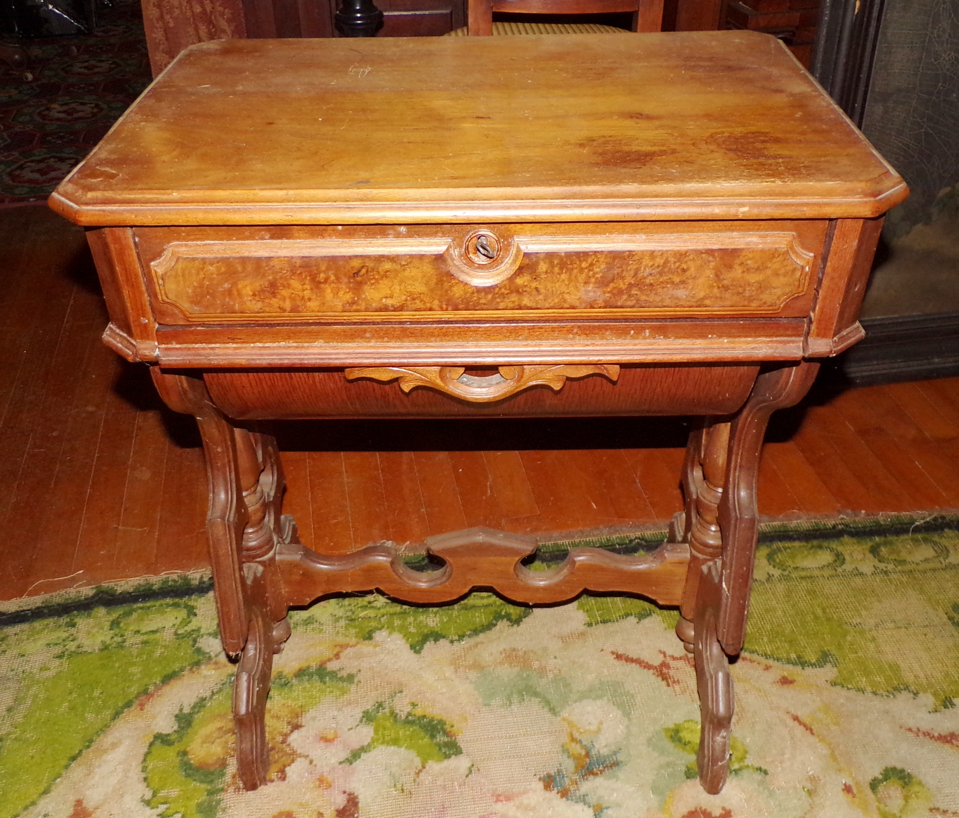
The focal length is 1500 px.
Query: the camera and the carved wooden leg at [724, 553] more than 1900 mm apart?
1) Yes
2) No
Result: 2
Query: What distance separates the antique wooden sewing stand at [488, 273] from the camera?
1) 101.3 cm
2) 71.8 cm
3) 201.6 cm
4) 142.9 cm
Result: 1
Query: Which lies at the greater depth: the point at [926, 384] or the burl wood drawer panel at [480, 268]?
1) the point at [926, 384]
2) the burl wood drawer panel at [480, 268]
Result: 1
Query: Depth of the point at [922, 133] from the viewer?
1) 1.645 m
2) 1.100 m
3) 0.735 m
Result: 1
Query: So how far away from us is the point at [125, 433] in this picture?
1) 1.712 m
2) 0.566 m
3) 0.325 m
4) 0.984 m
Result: 1
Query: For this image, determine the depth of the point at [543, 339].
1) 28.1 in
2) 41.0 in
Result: 2
